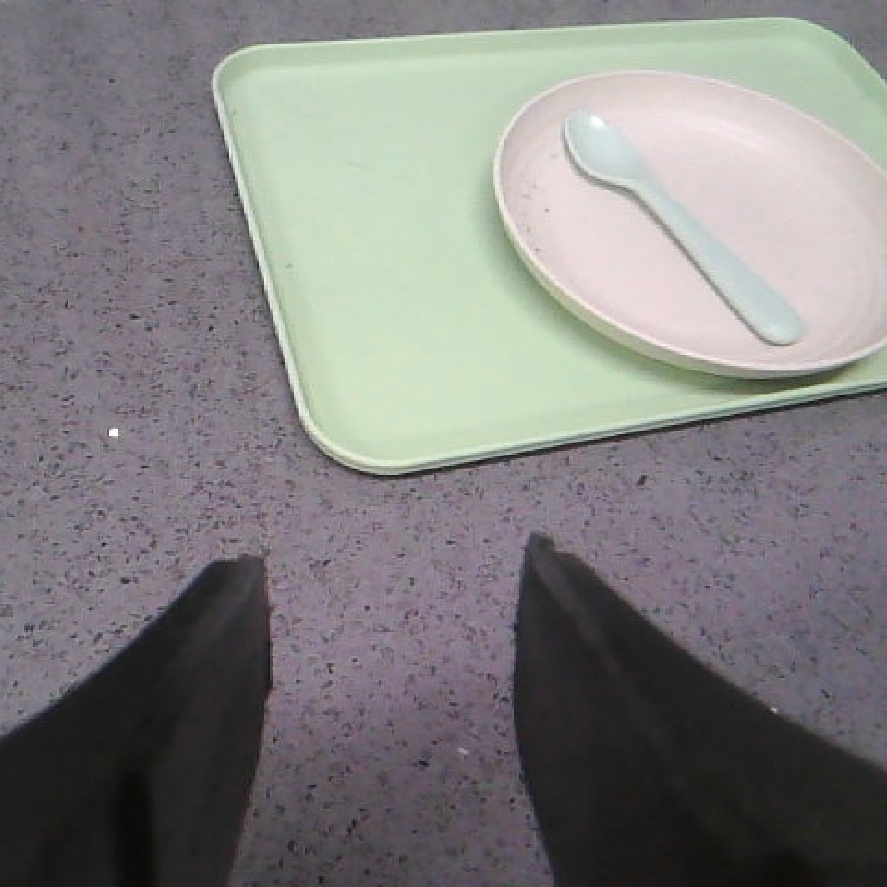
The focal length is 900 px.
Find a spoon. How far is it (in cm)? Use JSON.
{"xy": [605, 156], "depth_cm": 44.3}
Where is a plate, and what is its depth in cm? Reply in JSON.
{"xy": [778, 183], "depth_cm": 45.5}
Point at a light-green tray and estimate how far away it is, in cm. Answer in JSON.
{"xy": [429, 355], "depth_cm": 37.2}
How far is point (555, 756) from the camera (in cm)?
9.8
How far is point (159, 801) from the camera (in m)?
0.076
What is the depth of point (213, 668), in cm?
9.1
